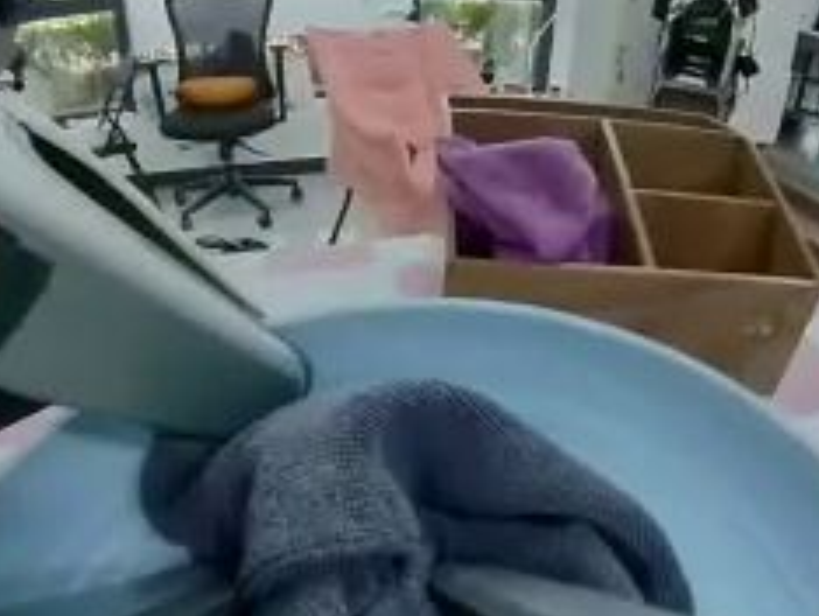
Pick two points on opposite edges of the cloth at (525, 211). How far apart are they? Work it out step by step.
True span ≈ 5.4 cm
Opposite edges: (525, 141), (525, 260)
Span in the image = 260 − 141 = 119 px
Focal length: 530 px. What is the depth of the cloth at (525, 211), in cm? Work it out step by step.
Depth = focal length × true span ÷ span in the image = 530 × 5.4 ÷ 119 = 24.1 cm
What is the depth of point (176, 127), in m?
2.133
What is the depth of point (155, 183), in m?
2.619
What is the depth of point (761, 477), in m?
0.117
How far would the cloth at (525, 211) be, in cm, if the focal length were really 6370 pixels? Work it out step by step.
Depth = focal length × true span ÷ span in the image = 6370 × 5.4 ÷ 119 = 289.1 cm
